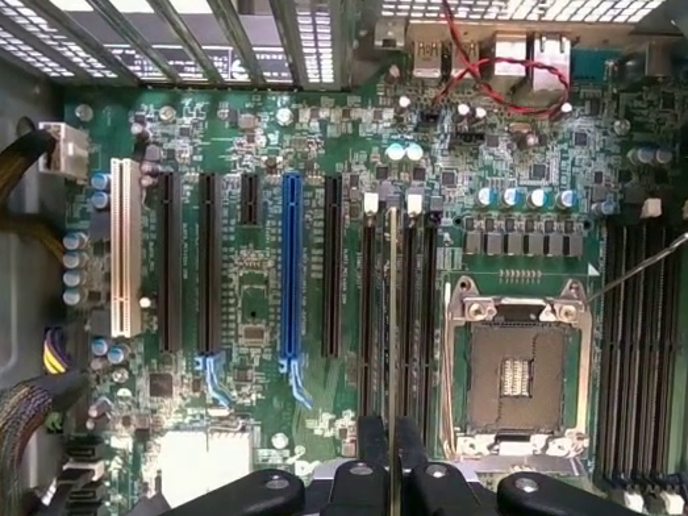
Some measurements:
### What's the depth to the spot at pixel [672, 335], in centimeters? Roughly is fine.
26 cm.

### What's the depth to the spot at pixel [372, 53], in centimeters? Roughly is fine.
25 cm.

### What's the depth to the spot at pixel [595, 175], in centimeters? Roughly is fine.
26 cm.

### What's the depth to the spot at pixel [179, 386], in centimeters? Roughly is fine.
26 cm.

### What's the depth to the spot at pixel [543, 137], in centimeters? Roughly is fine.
26 cm.

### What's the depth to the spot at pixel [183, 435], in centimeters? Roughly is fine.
26 cm.

